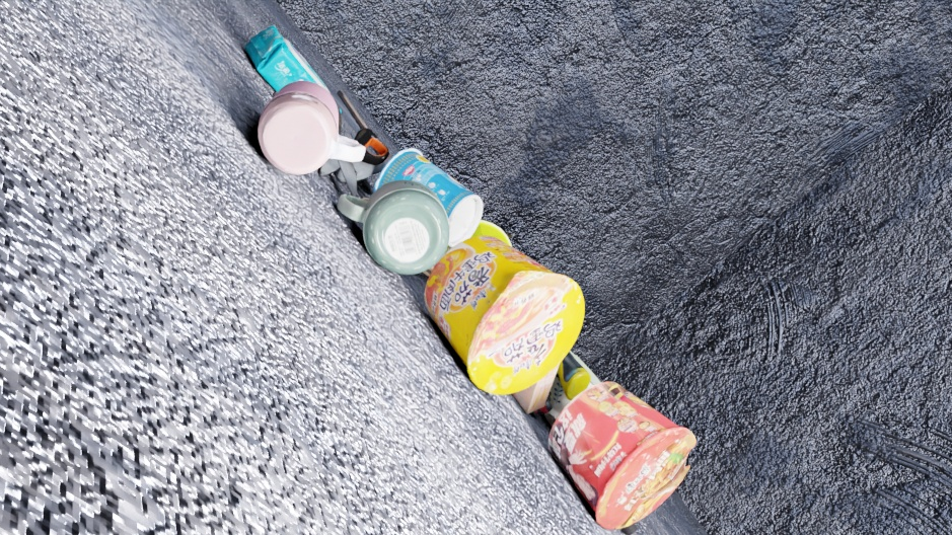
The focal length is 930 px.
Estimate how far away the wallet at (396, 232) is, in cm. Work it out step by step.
Opposite edges: (402, 190), (402, 274)
Actual span: about 10.0 cm
Span in pixels = 274 - 190 = 84 px
Distance from the camera = focal length * actual span / span in pixels = 930 * 10.0 / 84 = 110.7 cm
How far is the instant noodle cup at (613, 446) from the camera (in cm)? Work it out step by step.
Opposite edges: (568, 401), (666, 499)
Actual span: about 15.0 cm
Span in pixels = sqrt((666 - 568)^2 + (499 - 401)^2) = 139 px
Distance from the camera = focal length * actual span / span in pixels = 930 * 15.0 / 139 = 100.4 cm
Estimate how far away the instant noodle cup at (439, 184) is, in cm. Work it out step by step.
Opposite edges: (385, 161), (476, 229)
Actual span: about 14.0 cm
Span in pixels = sqrt((476 - 385)^2 + (229 - 161)^2) = 114 px
Distance from the camera = focal length * actual span / span in pixels = 930 * 14.0 / 114 = 114.2 cm
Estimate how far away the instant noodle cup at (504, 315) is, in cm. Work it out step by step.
Opposite edges: (429, 274), (570, 351)
Actual span: about 16.0 cm
Span in pixels = sqrt((570 - 429)^2 + (351 - 274)^2) = 161 px
Distance from the camera = focal length * actual span / span in pixels = 930 * 16.0 / 161 = 92.4 cm
